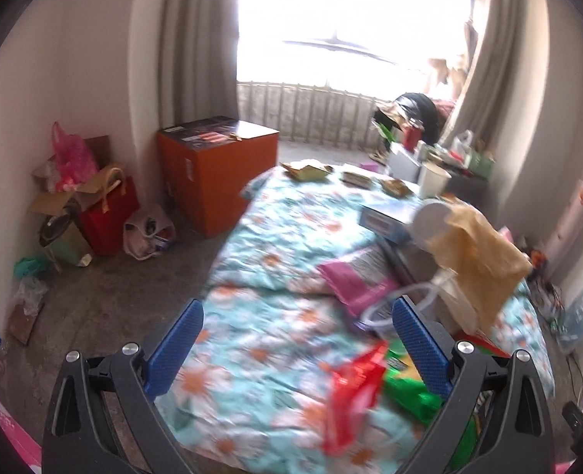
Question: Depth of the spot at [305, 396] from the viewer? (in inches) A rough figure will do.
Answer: 8 inches

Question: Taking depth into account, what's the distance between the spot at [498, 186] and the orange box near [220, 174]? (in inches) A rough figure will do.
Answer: 63 inches

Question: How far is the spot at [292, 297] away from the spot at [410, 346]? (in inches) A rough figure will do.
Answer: 8 inches

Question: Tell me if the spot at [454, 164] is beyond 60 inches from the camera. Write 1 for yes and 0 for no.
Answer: 0

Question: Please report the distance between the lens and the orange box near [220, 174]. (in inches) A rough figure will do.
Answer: 37 inches

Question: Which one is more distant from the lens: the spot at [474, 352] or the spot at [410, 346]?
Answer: the spot at [410, 346]

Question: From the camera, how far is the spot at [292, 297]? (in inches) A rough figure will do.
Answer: 11 inches

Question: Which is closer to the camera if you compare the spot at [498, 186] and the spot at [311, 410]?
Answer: the spot at [311, 410]

